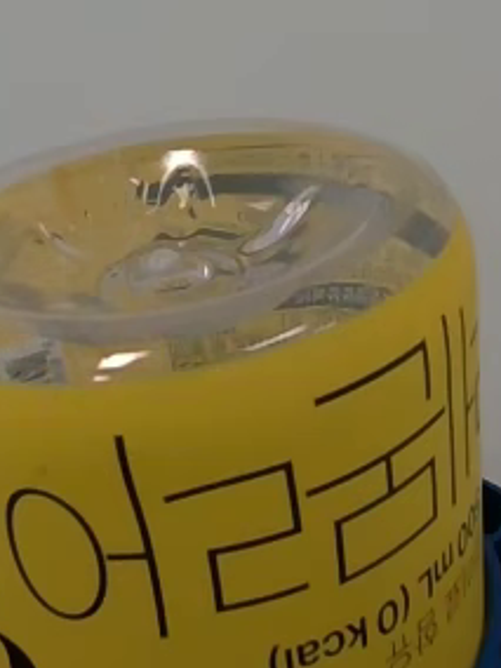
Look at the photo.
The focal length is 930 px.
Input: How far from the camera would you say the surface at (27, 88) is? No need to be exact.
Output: approx. 27 cm
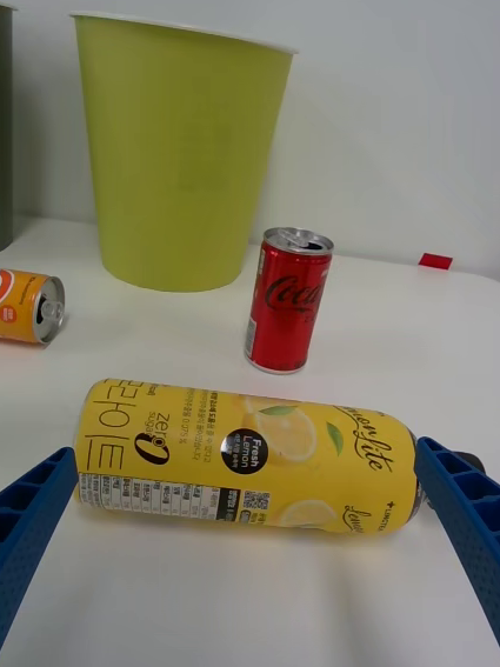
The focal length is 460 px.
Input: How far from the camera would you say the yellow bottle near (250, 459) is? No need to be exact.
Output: approx. 21 cm
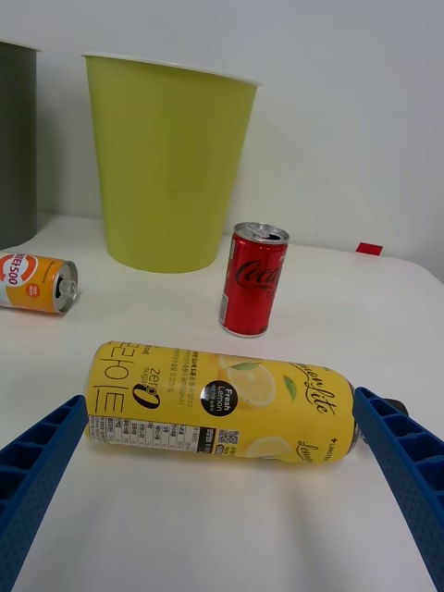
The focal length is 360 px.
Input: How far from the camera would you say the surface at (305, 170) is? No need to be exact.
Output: approx. 57 cm
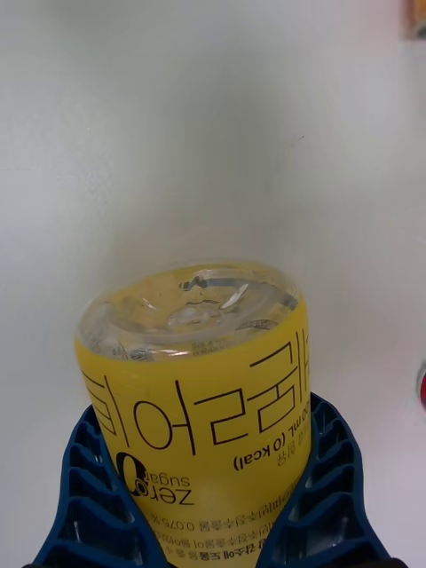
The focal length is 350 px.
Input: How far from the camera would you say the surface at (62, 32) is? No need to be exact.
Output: approx. 12 cm
